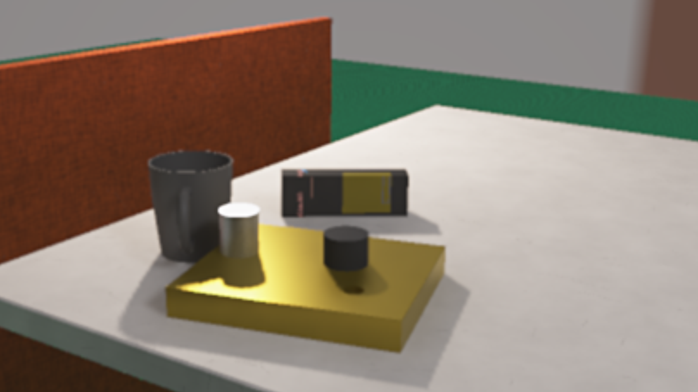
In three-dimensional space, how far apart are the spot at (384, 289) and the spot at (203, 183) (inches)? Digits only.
8
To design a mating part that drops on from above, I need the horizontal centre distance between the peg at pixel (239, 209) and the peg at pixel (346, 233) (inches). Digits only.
4
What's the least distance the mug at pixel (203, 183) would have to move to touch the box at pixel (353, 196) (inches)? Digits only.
4
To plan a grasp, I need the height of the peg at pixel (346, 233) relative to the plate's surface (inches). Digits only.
1
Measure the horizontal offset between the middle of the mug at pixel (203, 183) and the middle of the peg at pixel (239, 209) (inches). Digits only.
3
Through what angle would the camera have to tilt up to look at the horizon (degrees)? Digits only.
18
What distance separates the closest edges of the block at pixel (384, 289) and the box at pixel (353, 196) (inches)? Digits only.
4
